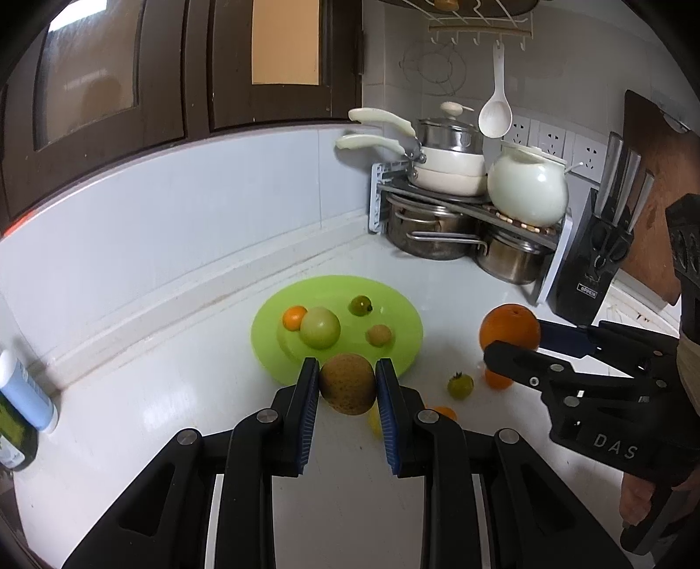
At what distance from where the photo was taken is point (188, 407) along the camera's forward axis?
0.24 meters

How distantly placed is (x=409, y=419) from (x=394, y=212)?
484 mm

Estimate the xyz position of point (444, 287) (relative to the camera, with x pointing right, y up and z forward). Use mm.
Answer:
(164, -4, 448)

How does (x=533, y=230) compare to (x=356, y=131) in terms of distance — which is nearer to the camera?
(x=533, y=230)

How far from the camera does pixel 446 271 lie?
494 mm

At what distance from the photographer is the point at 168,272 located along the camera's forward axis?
13.31 inches

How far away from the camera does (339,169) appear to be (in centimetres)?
49.9

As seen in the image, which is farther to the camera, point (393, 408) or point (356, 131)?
point (356, 131)

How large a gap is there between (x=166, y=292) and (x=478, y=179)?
57.1 centimetres

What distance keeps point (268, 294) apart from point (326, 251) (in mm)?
172

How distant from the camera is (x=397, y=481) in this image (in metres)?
0.19

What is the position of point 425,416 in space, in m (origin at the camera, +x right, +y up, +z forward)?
(0.023, -0.039, 0.072)

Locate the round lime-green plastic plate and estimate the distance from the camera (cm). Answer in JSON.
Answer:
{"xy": [398, 315], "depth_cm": 36.3}

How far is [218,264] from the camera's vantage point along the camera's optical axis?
398 millimetres

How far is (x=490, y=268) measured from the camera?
0.48m

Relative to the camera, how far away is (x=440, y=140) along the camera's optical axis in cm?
43.5

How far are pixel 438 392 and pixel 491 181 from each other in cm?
35.0

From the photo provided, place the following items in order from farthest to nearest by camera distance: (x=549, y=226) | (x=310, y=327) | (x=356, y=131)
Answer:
(x=356, y=131), (x=549, y=226), (x=310, y=327)
